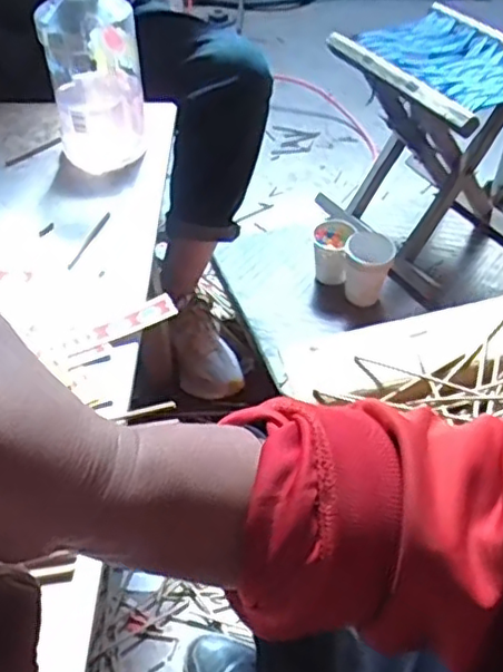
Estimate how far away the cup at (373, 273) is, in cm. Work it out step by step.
Opposite edges: (368, 230), (368, 307)
Physical size: about 11.6 cm
Size in pixels = 307 - 230 = 77 px
Focal length: about 700 px
Distance = focal length * physical size / size in pixels = 700 * 11.6 / 77 = 105.5 cm
